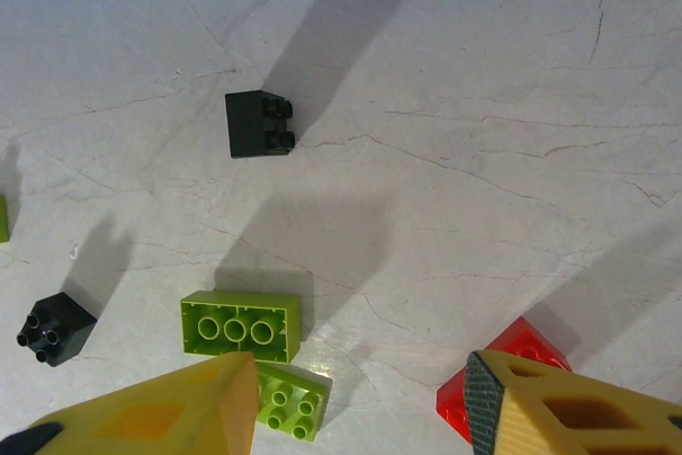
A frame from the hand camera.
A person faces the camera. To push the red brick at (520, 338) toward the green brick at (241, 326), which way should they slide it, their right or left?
Right.

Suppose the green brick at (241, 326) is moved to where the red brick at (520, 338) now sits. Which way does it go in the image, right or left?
Right.

